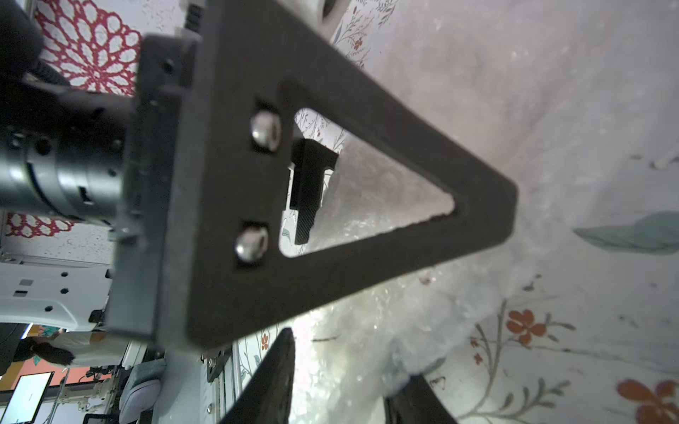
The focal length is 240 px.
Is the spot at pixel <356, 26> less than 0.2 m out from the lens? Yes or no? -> No
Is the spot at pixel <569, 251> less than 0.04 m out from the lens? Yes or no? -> No
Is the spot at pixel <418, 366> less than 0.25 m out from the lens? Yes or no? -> Yes
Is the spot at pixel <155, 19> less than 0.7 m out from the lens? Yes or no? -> Yes
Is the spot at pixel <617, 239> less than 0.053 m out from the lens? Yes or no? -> No
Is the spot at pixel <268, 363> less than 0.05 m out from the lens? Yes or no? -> No
